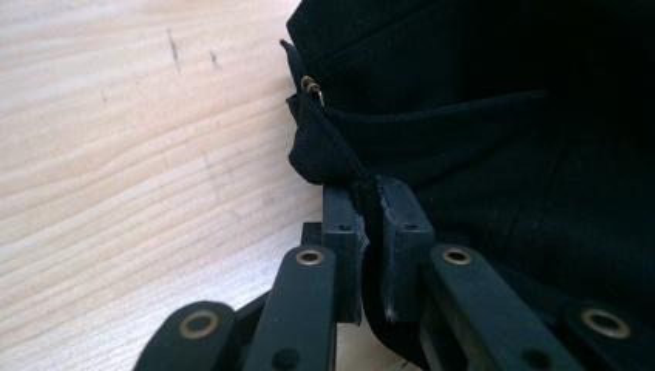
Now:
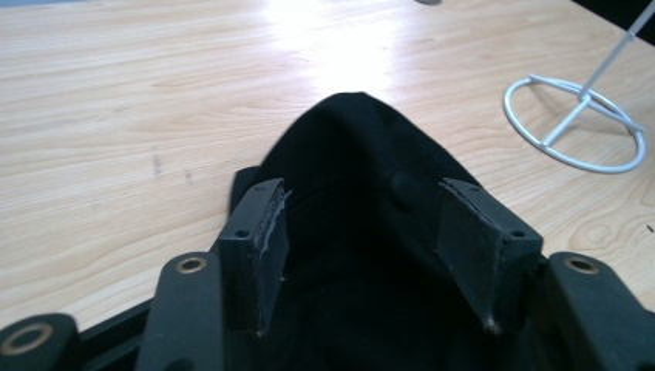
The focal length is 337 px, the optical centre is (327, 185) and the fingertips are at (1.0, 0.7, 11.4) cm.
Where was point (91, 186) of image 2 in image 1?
[99, 77]
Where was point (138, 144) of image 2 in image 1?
[149, 28]
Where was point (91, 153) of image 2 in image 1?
[95, 41]
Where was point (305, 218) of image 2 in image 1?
[382, 66]
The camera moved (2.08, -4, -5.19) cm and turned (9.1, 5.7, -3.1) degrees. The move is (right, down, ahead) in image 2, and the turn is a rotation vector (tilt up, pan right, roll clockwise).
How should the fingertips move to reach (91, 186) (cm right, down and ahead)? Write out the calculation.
Same point in image 1: (99, 77)
Lens distortion: small
Corrected for the turn = (99, 77) rotated by (-9.1, -5.7, 3.1) degrees = (63, 115)
Disparity in y = 115 − 186 = -71 px
Pixels from centre = 115 − 185 = -70 px
Depth = (focal length × move down − pixels from centre × move ahead) / disparity = (337 × (-4) − (-70) × (-5.19)) / (-71) = (-1348 − 363.3) / (-71) = -1711.3 / (-71) = 24.1 cm
Right of the camera ≈ -17.1 cm
Down from the camera ≈ 0.0 cm
Offset = (right, down, depth) − fingertips = (-17.1, 0.0, 24.1) − (1.0, 0.7, 11.4) = (-18.1, -0.7, 12.7) cm
Would the fingertips close on that exact spot? no
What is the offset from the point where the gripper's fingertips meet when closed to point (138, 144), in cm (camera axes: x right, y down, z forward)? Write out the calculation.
Same point in image 1: (149, 28)
Lens distortion: small
Corrected for the turn = (149, 28) rotated by (-9.1, -5.7, 3.1) degrees = (124, 72)
Disparity in y = 72 − 144 = -72 px
Pixels from centre = 72 − 185 = -113 px
Depth = (focal length × move down − pixels from centre × move ahead) / disparity = (337 × (-4) − (-113) × (-5.19)) / (-72) = (-1348 − 586.47) / (-72) = -1934.47 / (-72) = 26.9 cm
Right of the camera ≈ -15.3 cm
Down from the camera ≈ -3.3 cm
Offset = (right, down, depth) − fingertips = (-15.3, -3.3, 26.9) − (1.0, 0.7, 11.4) = (-16.3, -4.0, 15.5) cm
Would the fingertips close on that exact spot? no
